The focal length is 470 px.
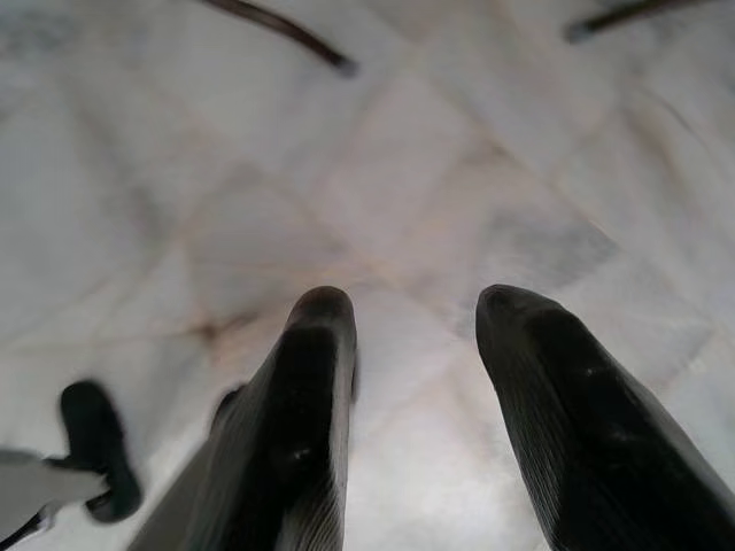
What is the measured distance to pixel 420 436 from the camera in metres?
0.643

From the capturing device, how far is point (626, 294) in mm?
663

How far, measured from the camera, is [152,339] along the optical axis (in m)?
0.652

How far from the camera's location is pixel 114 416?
2.105 ft

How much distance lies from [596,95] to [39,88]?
1.001 metres

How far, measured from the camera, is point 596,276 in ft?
2.178

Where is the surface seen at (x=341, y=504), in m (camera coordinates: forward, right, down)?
(0.071, -0.004, 0.036)

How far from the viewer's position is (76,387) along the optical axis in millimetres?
641

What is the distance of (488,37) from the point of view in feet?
2.647

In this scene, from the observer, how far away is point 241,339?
2.146ft

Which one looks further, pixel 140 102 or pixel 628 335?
pixel 140 102

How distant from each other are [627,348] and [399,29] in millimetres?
629

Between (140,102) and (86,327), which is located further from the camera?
(140,102)

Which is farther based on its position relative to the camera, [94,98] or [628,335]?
[94,98]

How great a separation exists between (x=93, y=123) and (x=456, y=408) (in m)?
0.789

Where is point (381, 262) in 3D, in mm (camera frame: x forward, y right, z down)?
(662, 23, -16)

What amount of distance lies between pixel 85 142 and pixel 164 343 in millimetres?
427
